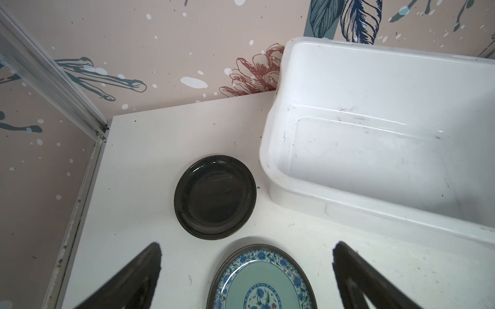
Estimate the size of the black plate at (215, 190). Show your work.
Real span ≈ 14.6 cm
Edges: (187, 169), (243, 225)
Apparent span = √((243 − 187)² + (225 − 169)²) = 79 px
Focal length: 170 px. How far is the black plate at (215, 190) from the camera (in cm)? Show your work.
Depth = focal length × real span ÷ apparent span = 170 × 14.6 ÷ 79 = 31.4 cm
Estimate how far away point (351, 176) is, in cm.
34.7
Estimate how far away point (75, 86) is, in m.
0.385
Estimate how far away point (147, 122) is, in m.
0.437
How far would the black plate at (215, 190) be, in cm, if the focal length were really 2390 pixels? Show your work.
Depth = focal length × real span ÷ apparent span = 2390 × 14.6 ÷ 79 = 441.7 cm
